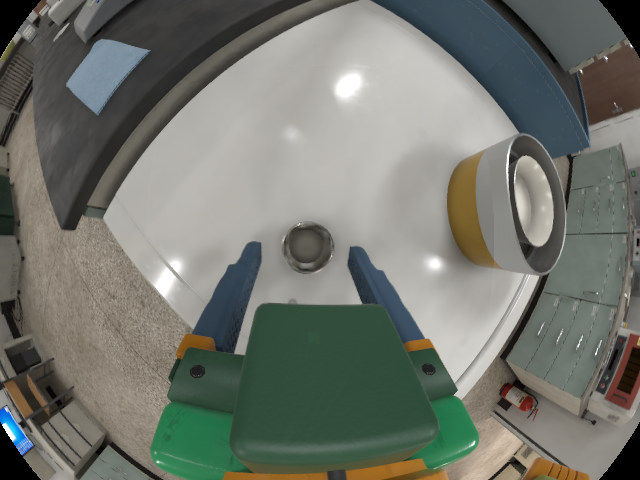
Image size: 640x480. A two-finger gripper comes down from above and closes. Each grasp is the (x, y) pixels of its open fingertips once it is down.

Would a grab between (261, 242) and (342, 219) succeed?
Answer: Yes

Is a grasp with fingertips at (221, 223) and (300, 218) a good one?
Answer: No

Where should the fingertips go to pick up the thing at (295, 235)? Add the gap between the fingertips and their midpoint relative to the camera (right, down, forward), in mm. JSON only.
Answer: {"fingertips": [[285, 274], [327, 218]], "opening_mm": 64, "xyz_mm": [-12, 6, 202]}

